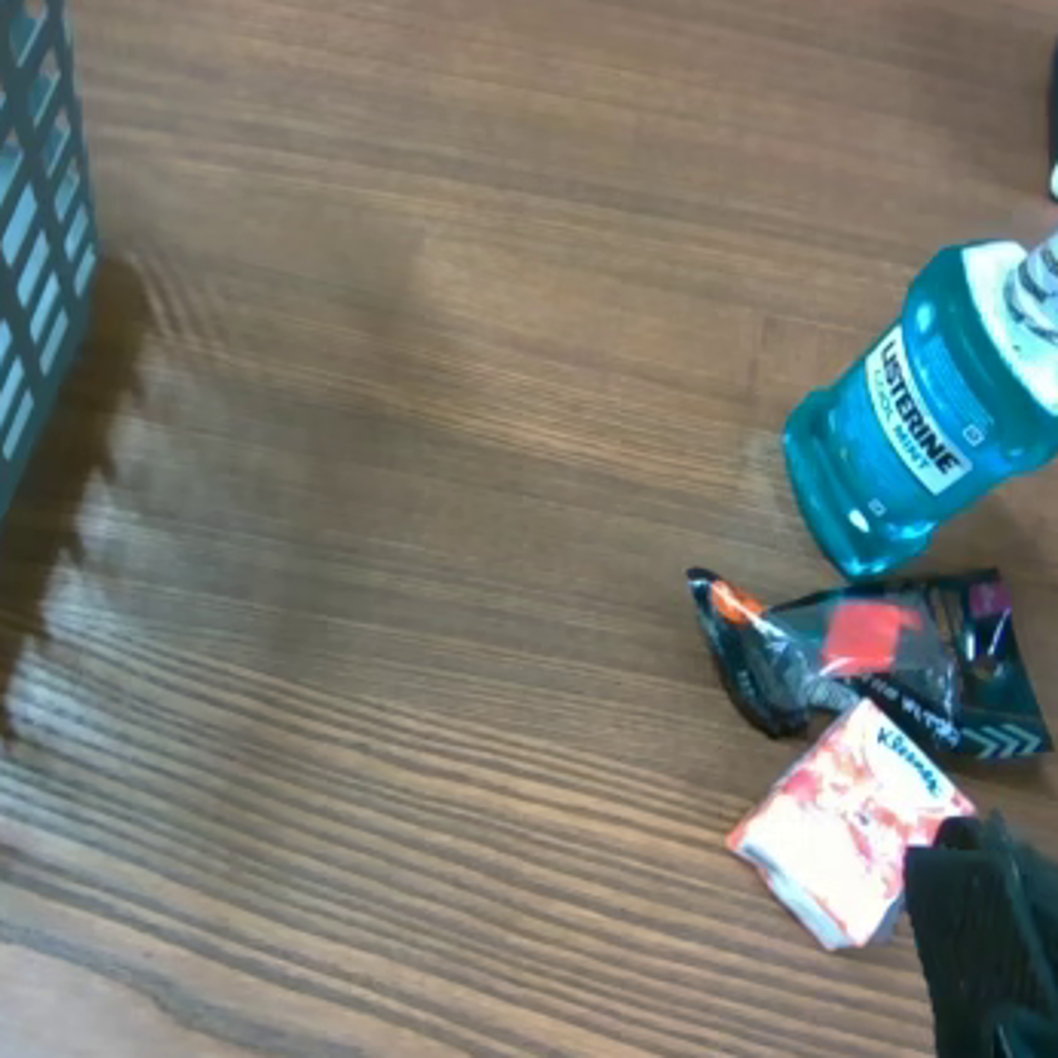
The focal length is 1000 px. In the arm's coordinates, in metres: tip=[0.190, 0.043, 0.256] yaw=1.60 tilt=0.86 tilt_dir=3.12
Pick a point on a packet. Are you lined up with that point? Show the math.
Packet: at (903, 643)
Where the gripper would land, going straight down: (368, 925)
Gap right in the image ≈ 0.200 m
Gap up in the image ≈ 0.102 m
Image right, in the arm's axes = (cos(yaw), sin(yaw)) = (cos(1.60), sin(1.60)) = (-0.029, 1.000)
Image up, in the arm's axes = (-sin(yaw), cos(yaw)) = (-1.000, -0.029)
Move = gap right × image right + gap up × image up = 0.200 × (-0.029, 1.000) + 0.102 × (-1.000, -0.029) = (-0.108, 0.197) m
Goal = tip + move = (0.190, 0.043) + (-0.108, 0.197) = (0.082, 0.240) m
Distance to move = √((-0.108)² + 0.197²) = 0.225 m
Lined up (within 0.02 m)? 0.225 ≥ 0.02, so no
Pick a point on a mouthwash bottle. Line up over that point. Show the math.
Mouthwash bottle: at (958, 408)
Where the gripper would land, going straight down: (368, 925)
Gap right in the image ≈ 0.184 m
Gap up in the image ≈ 0.156 m
Image right, in the arm's axes = (cos(yaw), sin(yaw)) = (cos(1.60), sin(1.60)) = (-0.029, 1.000)
Image up, in the arm's axes = (-sin(yaw), cos(yaw)) = (-1.000, -0.029)
Move = gap right × image right + gap up × image up = 0.184 × (-0.029, 1.000) + 0.156 × (-1.000, -0.029) = (-0.161, 0.179) m
Goal = tip + move = (0.190, 0.043) + (-0.161, 0.179) = (0.029, 0.222) m
Distance to move = √((-0.161)² + 0.179²) = 0.241 m
Lined up already (within 0.02 m)? 0.241 ≥ 0.02, so no
